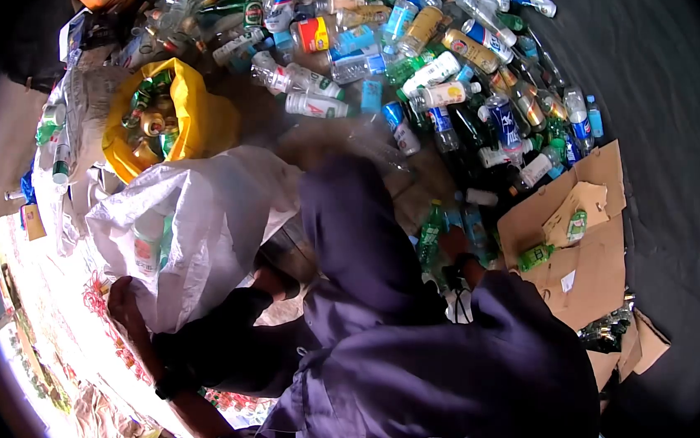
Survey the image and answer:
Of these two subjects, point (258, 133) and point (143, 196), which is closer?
point (143, 196)

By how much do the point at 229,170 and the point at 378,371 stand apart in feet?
1.542

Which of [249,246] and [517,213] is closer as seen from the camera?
[249,246]

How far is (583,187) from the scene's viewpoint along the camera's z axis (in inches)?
23.28

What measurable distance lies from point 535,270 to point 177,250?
1.038 meters

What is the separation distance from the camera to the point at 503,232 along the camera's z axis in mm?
677

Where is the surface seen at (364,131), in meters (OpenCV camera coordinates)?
(0.041, -0.254, 0.716)

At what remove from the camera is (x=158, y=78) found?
50.6cm

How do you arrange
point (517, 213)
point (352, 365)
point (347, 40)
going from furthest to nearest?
point (517, 213) → point (347, 40) → point (352, 365)

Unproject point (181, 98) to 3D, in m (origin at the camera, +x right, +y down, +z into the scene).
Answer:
(-0.426, -0.292, 0.485)

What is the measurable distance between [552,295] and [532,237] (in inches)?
12.76

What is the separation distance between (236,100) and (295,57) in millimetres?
231

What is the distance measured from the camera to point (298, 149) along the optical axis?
727 mm

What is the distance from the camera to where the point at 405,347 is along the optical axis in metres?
0.281

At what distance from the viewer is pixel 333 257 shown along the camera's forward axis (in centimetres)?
35.9

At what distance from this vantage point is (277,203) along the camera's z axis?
2.058ft

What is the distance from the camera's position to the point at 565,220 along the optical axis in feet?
2.135

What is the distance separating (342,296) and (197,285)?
247 millimetres

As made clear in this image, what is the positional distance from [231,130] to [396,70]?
21.21 inches

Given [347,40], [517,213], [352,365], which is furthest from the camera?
[517,213]

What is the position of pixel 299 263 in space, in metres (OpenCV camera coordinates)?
(-0.161, 0.139, 0.789)

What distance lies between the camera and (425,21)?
0.505 metres
